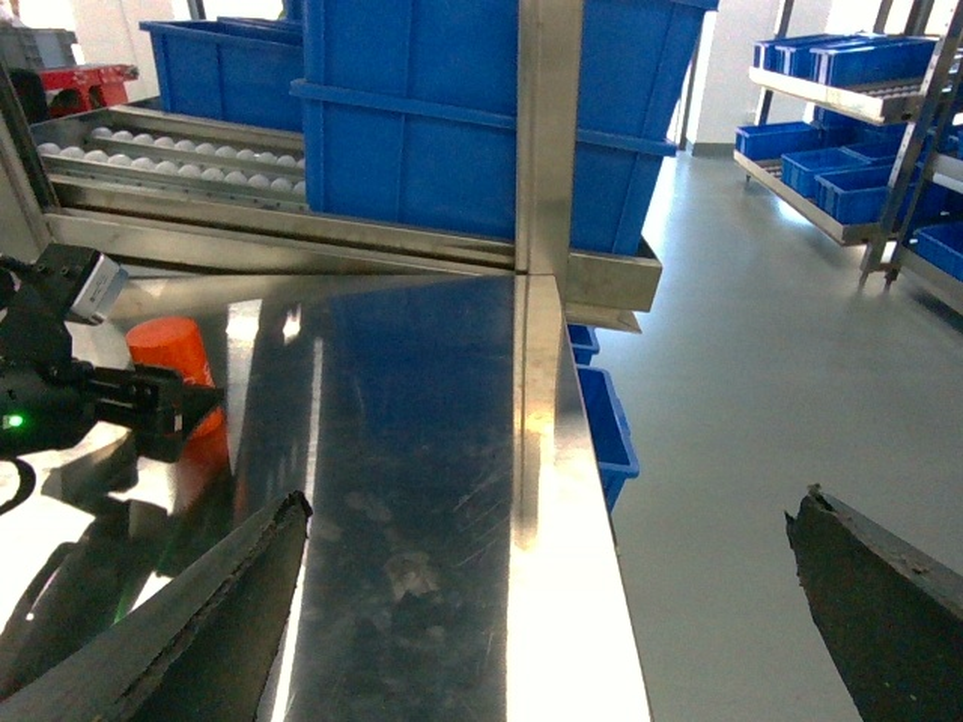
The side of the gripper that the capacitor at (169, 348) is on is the left.
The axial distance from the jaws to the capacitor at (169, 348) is 29cm.
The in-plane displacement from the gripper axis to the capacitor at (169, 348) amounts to 24cm to the left and 12cm down.
